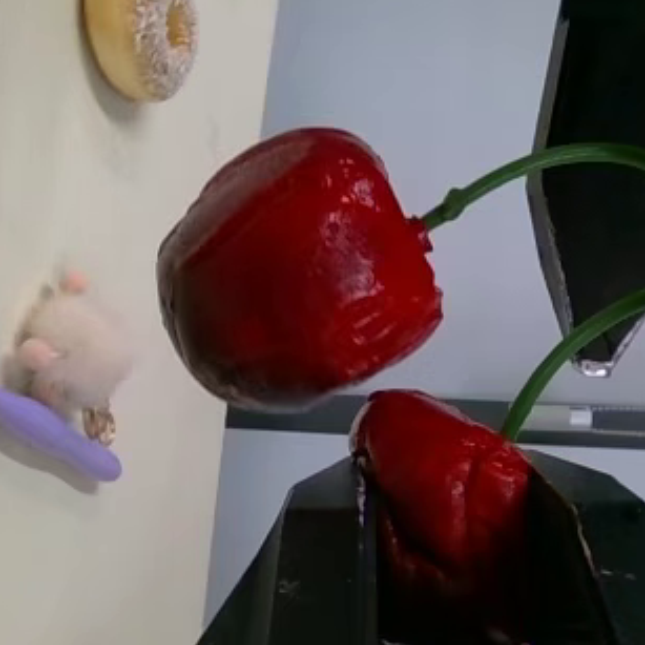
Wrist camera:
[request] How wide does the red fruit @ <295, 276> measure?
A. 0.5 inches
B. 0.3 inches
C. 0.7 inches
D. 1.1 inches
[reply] D
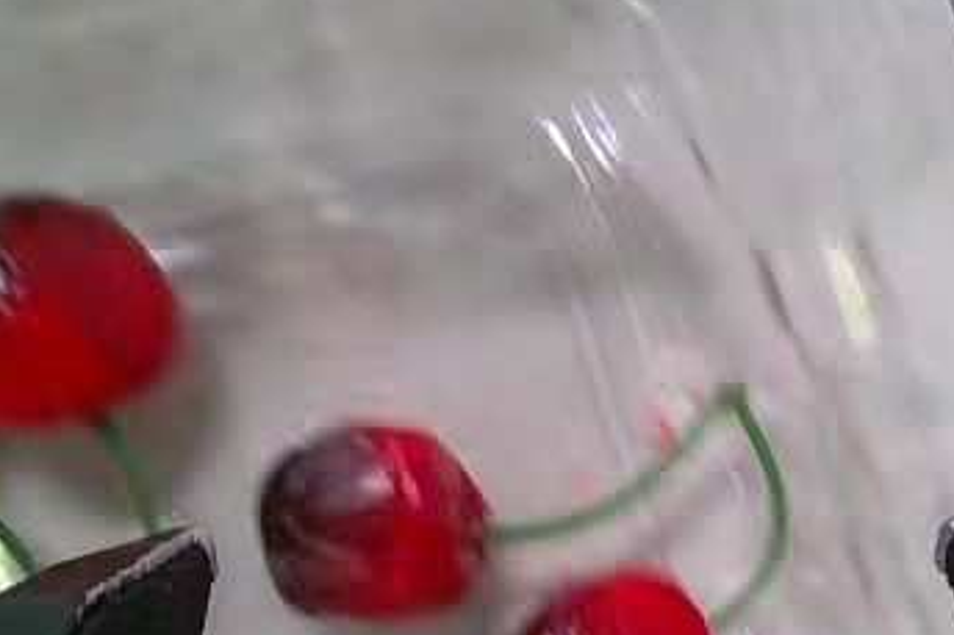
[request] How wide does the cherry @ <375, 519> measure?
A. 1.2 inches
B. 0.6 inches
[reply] A
